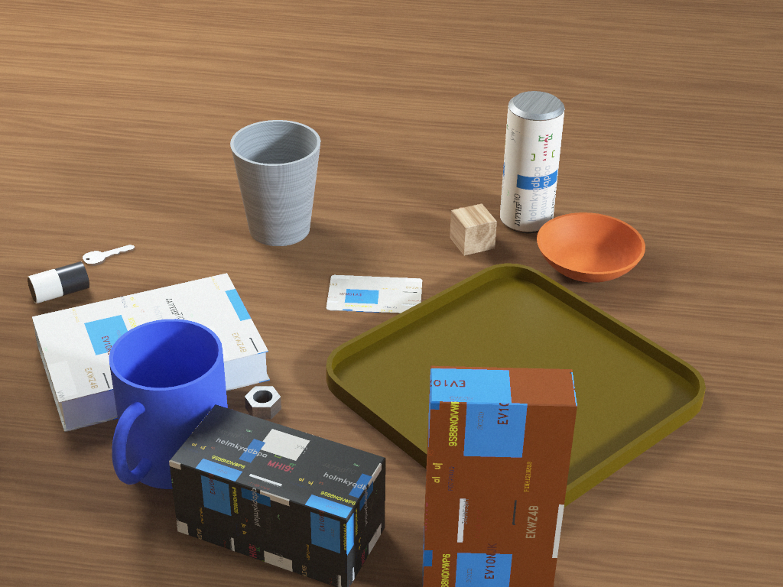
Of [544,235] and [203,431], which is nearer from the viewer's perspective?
[203,431]

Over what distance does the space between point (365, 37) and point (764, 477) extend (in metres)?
0.837

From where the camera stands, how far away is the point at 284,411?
1.079 metres

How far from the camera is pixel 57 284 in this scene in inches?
46.57

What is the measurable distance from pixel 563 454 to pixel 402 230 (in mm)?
498

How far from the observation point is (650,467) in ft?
3.386

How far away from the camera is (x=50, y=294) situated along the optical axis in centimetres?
118.3

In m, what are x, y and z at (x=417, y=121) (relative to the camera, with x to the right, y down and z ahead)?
(0.030, -0.194, 1.470)

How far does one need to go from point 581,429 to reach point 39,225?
582 mm

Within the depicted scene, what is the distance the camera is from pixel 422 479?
1.018m

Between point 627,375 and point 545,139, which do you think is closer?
point 627,375

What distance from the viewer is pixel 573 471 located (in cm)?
102.3

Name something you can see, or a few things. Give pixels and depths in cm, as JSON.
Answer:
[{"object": "nut", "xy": [263, 402], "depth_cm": 108.7}, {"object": "box", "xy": [496, 475], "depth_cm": 84.8}]

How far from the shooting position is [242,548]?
0.950 meters

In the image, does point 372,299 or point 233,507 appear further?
point 372,299

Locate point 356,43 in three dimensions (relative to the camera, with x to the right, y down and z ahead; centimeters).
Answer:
(-4.3, -31.2, 162.5)

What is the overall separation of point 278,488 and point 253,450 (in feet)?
0.139

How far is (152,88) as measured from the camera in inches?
59.98
